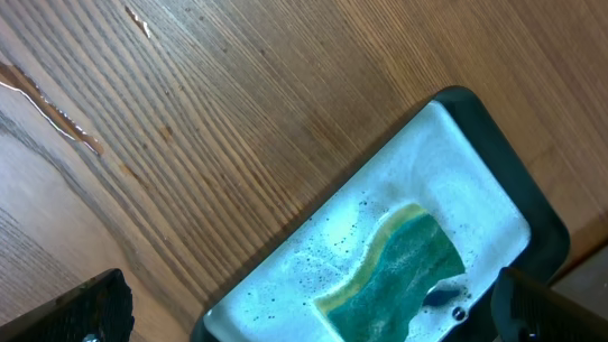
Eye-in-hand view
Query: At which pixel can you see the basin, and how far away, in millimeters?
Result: <340, 227>, 290mm
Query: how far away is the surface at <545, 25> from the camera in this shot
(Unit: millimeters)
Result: Its depth is about 319mm.
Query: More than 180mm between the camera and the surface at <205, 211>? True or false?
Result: True.
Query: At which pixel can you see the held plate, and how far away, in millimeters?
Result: I'd need a view that shows the held plate, and this one doesn't.
